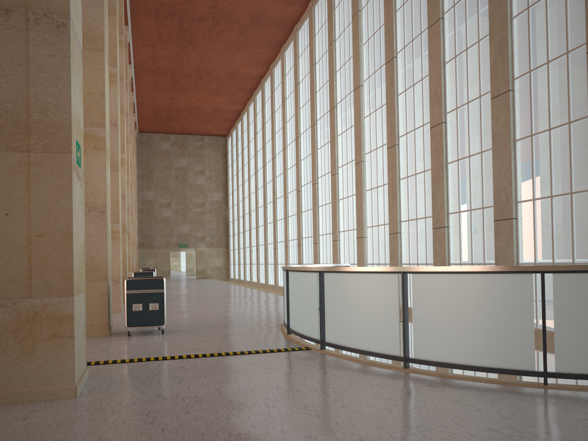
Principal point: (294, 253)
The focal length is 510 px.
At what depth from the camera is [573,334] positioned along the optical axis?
7292 millimetres

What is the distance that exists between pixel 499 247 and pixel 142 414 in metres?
11.3

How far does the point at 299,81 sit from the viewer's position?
3303 centimetres

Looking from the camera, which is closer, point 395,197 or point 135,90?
point 395,197

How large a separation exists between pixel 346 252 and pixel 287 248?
10743mm

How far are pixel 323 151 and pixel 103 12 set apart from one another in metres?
16.6

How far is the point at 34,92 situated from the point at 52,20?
1.08 m

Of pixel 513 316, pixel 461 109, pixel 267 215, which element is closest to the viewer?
pixel 513 316

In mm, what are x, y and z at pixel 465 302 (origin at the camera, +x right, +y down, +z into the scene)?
(2714, 775, 8018)

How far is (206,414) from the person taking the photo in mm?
6377

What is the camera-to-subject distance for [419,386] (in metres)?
7.57

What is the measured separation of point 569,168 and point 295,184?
23.3m

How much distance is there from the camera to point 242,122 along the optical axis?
52181 mm

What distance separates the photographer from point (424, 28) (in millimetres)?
18316

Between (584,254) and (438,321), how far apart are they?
5.64m

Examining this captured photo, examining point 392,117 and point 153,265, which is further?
point 153,265

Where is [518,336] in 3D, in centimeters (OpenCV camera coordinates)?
(335, 124, 760)

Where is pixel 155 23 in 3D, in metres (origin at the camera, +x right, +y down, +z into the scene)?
(-8.88, -14.78, 32.67)

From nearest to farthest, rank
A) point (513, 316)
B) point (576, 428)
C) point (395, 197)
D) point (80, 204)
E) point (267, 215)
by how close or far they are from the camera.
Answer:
point (576, 428) → point (513, 316) → point (80, 204) → point (395, 197) → point (267, 215)

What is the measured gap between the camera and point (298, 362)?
31.4 ft

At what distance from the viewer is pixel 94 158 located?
1363 cm

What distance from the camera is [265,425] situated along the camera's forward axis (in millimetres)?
5906

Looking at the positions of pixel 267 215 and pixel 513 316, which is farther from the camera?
pixel 267 215
